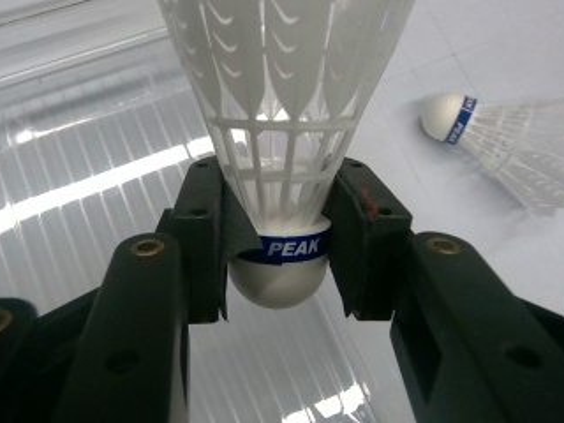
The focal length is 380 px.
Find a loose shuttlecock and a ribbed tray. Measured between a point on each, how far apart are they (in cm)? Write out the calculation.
Loose shuttlecock: at (517, 140), depth ~ 18.3 cm
Ribbed tray: at (59, 177), depth ~ 19.2 cm
Gap in the image plane ~ 22.6 cm
Depth gap = 19.2 - 18.3 = 0.9 cm
Distance = sqrt(gap in the image plane**2 + depth gap**2) = sqrt(22.6**2 + 0.9**2) = 22.6 cm
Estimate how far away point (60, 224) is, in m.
0.187
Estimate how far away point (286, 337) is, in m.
0.187
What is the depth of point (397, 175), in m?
0.211
